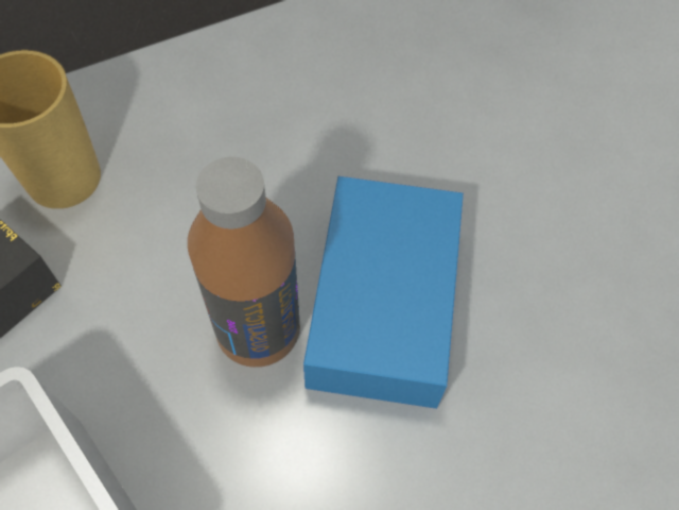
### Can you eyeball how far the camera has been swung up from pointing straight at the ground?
Roughly 29 degrees

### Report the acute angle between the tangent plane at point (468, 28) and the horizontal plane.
Roughly 0 degrees

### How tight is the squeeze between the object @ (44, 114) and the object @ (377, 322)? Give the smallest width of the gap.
Roughly 6.4 inches

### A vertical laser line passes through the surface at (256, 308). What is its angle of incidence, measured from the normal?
Roughly 90 degrees

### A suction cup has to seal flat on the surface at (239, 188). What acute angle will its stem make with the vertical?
Roughly 0 degrees

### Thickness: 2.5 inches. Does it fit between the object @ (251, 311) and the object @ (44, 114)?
Yes

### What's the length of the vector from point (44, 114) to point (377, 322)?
Roughly 8.9 inches

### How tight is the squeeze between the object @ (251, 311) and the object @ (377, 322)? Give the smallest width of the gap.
Roughly 0.4 inches

